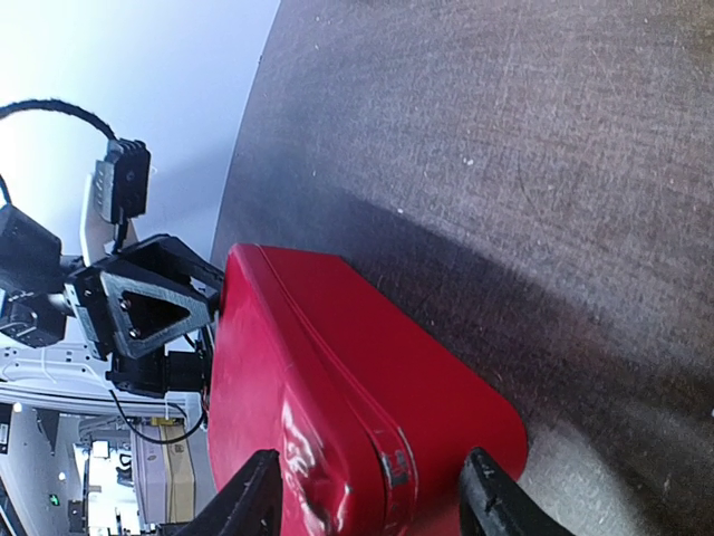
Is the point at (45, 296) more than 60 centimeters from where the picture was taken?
no
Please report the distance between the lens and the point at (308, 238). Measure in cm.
28.0
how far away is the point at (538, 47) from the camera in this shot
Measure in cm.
12.4
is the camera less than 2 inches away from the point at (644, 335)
no
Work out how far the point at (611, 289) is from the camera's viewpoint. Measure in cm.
9.7
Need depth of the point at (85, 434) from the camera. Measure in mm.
1049
